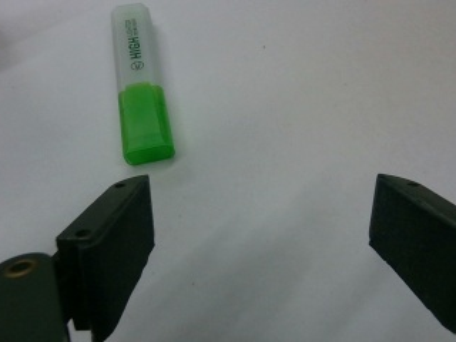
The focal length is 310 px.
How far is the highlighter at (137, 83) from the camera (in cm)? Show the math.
Actual size ≈ 2.2 cm
Edge pixels: (118, 87), (159, 79)
Size in pixels = √((159 − 118)² + (87 − 79)²) = 42 px
Distance = focal length × actual size ÷ size in pixels = 310 × 2.2 ÷ 42 = 16.2 cm
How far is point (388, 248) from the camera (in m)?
0.089
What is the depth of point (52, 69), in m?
0.188
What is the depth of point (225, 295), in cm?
12.4
